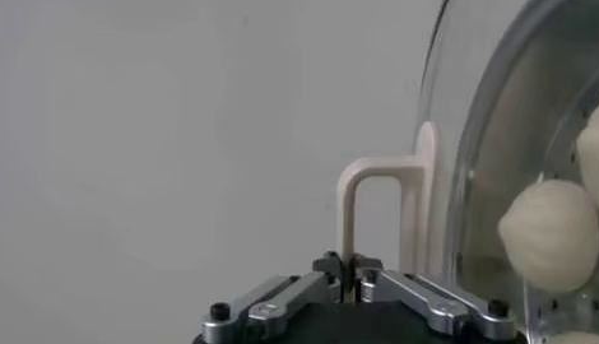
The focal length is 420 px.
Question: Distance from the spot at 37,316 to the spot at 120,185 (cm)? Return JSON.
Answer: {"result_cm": 25.1}

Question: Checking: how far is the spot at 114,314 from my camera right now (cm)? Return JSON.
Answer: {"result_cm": 64.2}

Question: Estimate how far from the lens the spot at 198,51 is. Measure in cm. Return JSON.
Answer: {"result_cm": 56.0}

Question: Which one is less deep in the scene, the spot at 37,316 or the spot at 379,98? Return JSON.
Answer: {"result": "spot at 379,98"}

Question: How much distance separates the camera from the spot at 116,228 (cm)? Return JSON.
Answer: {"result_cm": 61.8}

